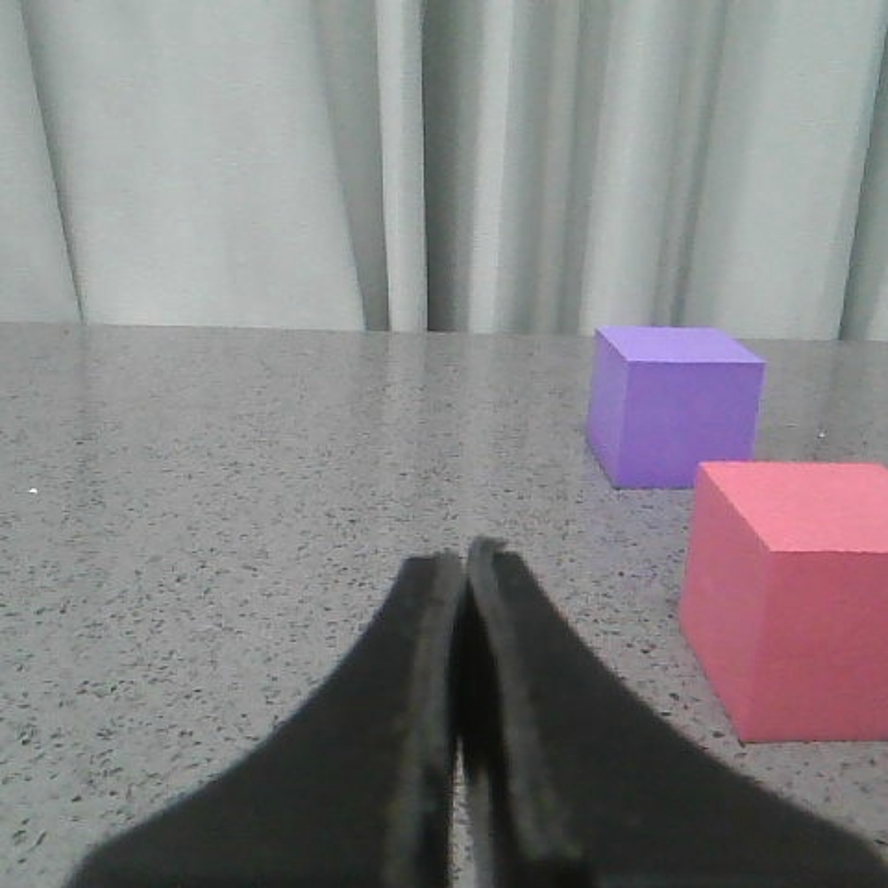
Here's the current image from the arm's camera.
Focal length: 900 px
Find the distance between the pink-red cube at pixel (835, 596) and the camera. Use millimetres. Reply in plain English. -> Relative to the camera, the pink-red cube at pixel (835, 596) sits at a depth of 237 mm.
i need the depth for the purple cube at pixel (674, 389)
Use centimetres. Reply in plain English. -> Looking through the camera, the purple cube at pixel (674, 389) is about 39.4 cm away.
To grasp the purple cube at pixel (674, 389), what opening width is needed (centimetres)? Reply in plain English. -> The purple cube at pixel (674, 389) measures 7.8 cm across.
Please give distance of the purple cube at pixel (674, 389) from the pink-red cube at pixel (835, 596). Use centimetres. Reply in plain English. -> Measured in 3D, the distance from the purple cube at pixel (674, 389) to the pink-red cube at pixel (835, 596) is 16.7 cm.
